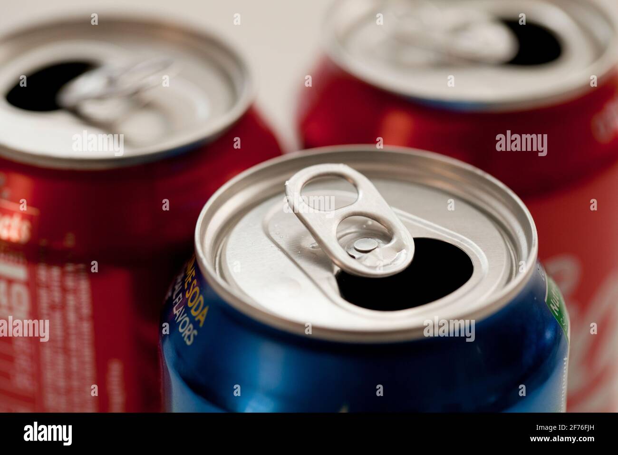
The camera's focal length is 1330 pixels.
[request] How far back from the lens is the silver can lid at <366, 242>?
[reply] about 8.5 inches
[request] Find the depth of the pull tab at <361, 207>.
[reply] about 8.6 inches
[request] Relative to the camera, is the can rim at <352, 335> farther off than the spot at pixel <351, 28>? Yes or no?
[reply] no
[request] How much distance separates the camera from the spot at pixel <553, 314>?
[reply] about 8.5 inches
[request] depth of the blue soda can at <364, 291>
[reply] about 8.6 inches
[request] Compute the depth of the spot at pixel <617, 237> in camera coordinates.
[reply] about 10.4 inches
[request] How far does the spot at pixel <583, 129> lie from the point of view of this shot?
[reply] about 9.9 inches
